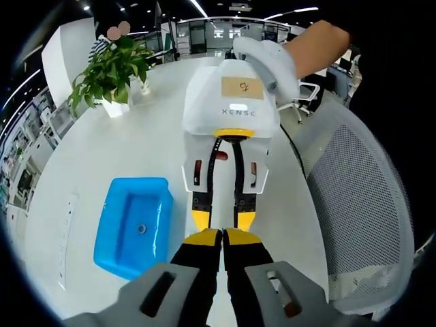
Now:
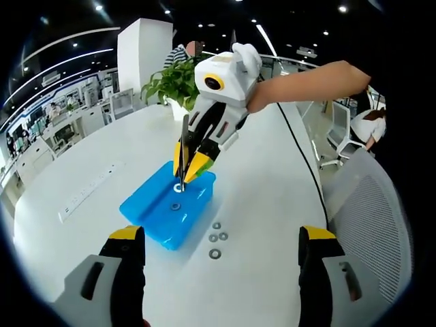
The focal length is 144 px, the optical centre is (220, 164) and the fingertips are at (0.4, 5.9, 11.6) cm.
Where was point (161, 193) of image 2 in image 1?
[121, 219]
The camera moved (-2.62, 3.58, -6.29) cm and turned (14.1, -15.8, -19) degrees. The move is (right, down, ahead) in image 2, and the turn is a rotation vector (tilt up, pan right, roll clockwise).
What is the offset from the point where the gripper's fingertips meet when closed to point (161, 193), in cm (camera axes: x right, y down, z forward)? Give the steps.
In image 1: (121, 219)
Lens distortion: large, but it has little effect on this depth
With the camera's turn undone = (121, 219) rotated by (-14.1, 15.8, 19) degrees = (148, 223)
Disparity in y = 223 - 193 = 30 px
Pixels from centre = 223 - 164 = 59 px
Depth = (focal length * move down - pixels from centre * move ahead) / disparity = (144 * 3.58 - 59 * (-6.29)) / 30 = (515.52 - (-371.11)) / 30 = 886.63 / 30 = 29.6 cm
Right of the camera ~ -13.2 cm
Down from the camera ~ 6.4 cm
Offset = (right, down, depth) - fingertips = (-13.2, 6.4, 29.6) - (0.4, 5.9, 11.6) = (-13.6, 0.5, 18.0) cm
Is that point where the fingertips would close? no
